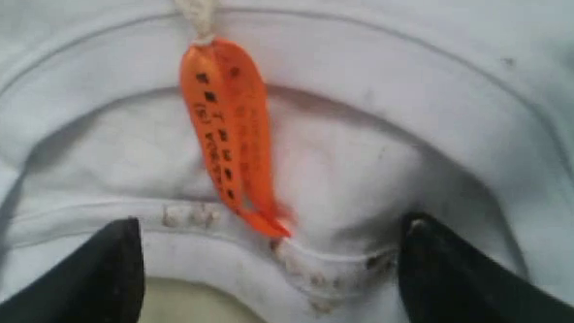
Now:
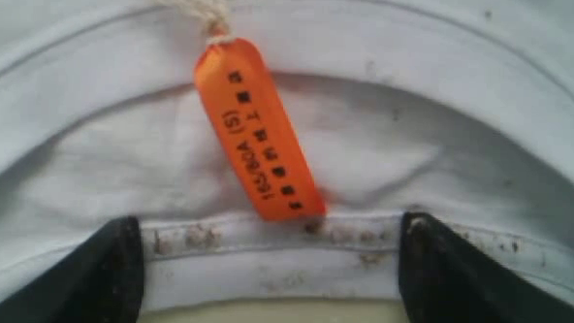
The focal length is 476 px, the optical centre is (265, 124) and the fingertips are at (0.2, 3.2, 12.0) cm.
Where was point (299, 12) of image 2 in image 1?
[306, 30]
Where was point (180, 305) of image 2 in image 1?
[182, 279]
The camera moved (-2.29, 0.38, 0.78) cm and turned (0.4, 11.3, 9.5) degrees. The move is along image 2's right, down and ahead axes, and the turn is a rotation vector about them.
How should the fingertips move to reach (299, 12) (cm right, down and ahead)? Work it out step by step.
Same point in image 1: (306, 30)
Lens distortion: small
Corrected for the turn = (306, 30) rotated by (-0.4, -11.3, -9.5) degrees = (196, 35)
Parallax in x = 196 − 299 = -103 px
Pixels from centre = 196 − 265 = -69 px
Depth = (focal length × move right − pixels from centre × move ahead) ÷ parallax = (476 × (-2.29) − (-69) × 0.78) ÷ (-103) = (-1090.04 − (-53.82)) ÷ (-103) = -1036.22 ÷ (-103) = 10.1 cm
Right of the camera = (x − centre x) × depth ÷ focal length = (299 − 265) × 10.1 ÷ 476 = 0.7 cm
Down from the camera = (y − centre y) × depth ÷ focal length = (12 − 124) × 10.1 ÷ 476 = -2.4 cm
Offset = (right, down, depth) − fingertips = (0.7, -2.4, 10.1) − (0.2, 3.2, 12.0) = (0.5, -5.6, -1.9) cm
Is that point where the fingertips would close? no
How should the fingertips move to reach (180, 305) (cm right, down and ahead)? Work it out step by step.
Same point in image 1: (182, 279)
Lens distortion: small
Corrected for the turn = (182, 279) rotated by (-0.4, -11.3, -9.5) degrees = (110, 311)
Parallax in x = 110 − 180 = -70 px
Pixels from centre = 110 − 265 = -155 px
Depth = (focal length × move right − pixels from centre × move ahead) ÷ parallax = (476 × (-2.29) − (-155) × 0.78) ÷ (-70) = (-1090.04 − (-120.9)) ÷ (-70) = -969.14 ÷ (-70) = 13.8 cm
Right of the camera = (x − centre x) × depth ÷ focal length = (180 − 265) × 13.8 ÷ 476 = -2.5 cm
Down from the camera = (y − centre y) × depth ÷ focal length = (305 − 124) × 13.8 ÷ 476 = 5.2 cm
Offset = (right, down, depth) − fingertips = (-2.5, 5.2, 13.8) − (0.2, 3.2, 12.0) = (-2.7, 2.0, 1.8) cm
Is that point where the fingertips would close? no
